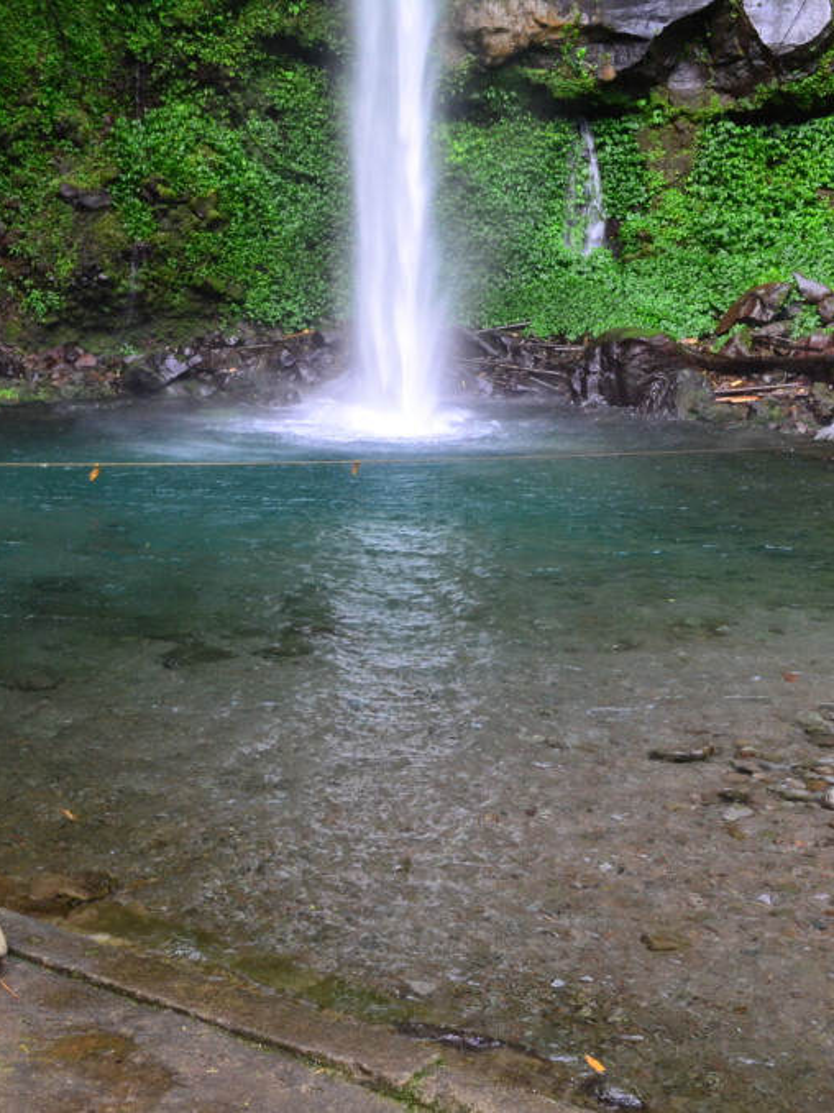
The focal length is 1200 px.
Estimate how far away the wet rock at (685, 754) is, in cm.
512.5
